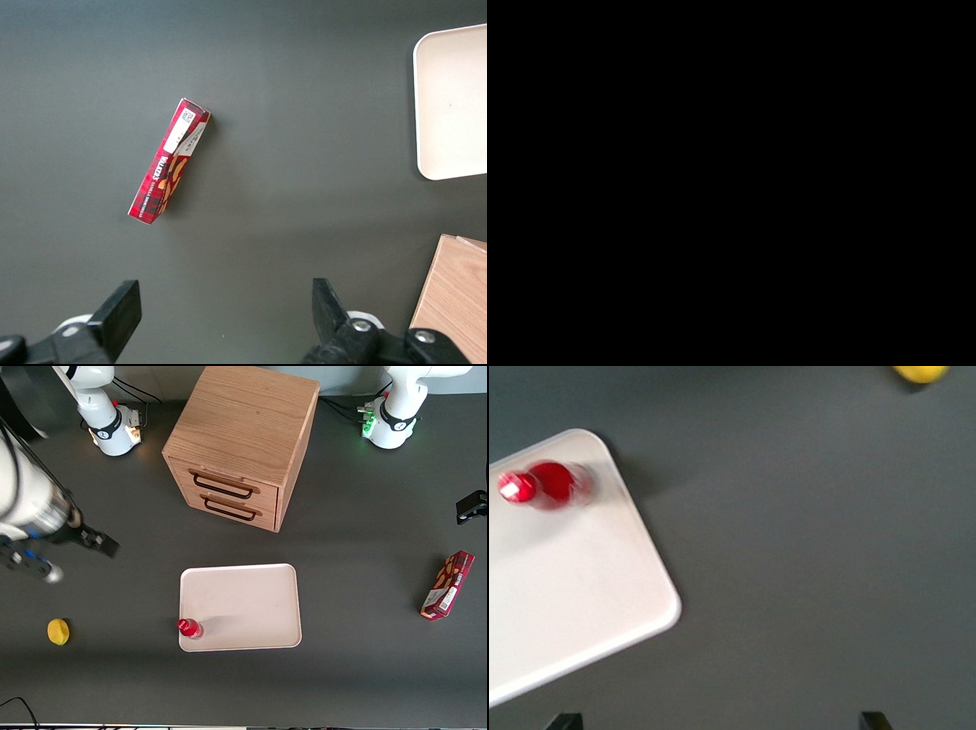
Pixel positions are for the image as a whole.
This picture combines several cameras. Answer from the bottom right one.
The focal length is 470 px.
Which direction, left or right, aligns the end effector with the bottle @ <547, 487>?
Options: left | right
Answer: left
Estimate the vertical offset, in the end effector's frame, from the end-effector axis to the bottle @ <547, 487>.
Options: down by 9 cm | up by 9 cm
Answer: up by 9 cm
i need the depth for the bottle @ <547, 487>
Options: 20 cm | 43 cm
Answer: 43 cm
